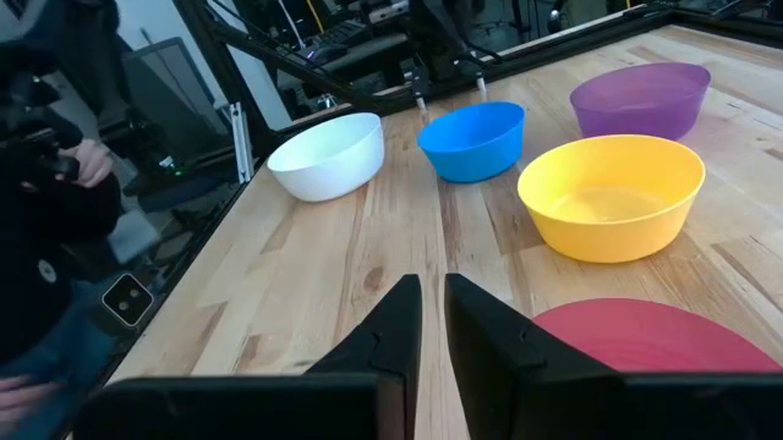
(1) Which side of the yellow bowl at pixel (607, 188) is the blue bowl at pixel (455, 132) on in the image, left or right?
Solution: left
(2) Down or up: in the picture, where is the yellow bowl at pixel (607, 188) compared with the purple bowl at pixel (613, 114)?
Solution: down
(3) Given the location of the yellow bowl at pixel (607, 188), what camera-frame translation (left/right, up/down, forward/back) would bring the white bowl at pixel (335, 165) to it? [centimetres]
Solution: 25.5 to the right, 3.8 down and 13.4 back
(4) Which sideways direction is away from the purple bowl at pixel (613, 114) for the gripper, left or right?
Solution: left
